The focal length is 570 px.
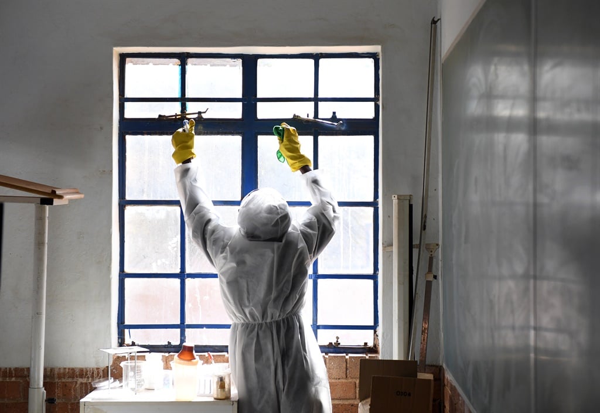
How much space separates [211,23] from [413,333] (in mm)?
1802

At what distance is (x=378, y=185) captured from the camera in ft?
9.52

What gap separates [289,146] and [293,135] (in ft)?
0.18

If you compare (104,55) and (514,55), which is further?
(104,55)

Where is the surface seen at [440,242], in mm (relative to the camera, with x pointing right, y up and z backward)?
(672, -171, -2723)

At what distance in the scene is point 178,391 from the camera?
2.41 metres

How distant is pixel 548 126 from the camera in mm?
1313

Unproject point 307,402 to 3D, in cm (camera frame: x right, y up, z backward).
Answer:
(3, -82, -240)

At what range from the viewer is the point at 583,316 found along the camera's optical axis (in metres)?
1.12

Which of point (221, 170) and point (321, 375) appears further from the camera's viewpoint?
point (221, 170)

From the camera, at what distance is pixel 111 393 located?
249 cm

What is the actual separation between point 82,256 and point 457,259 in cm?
177

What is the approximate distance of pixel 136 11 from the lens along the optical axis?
2816 millimetres

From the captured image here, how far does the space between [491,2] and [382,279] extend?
141 centimetres

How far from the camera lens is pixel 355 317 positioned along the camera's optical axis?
115 inches

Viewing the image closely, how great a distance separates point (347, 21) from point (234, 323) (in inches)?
60.8

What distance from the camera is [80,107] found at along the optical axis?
9.23 feet

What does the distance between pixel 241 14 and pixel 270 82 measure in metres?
0.36

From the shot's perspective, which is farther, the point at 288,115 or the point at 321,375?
the point at 288,115

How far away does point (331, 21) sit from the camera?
2.80 meters

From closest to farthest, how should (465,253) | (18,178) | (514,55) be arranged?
(514,55)
(465,253)
(18,178)

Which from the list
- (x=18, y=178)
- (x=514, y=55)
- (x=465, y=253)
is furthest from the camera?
(x=18, y=178)

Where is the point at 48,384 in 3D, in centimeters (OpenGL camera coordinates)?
(-122, -86, -276)
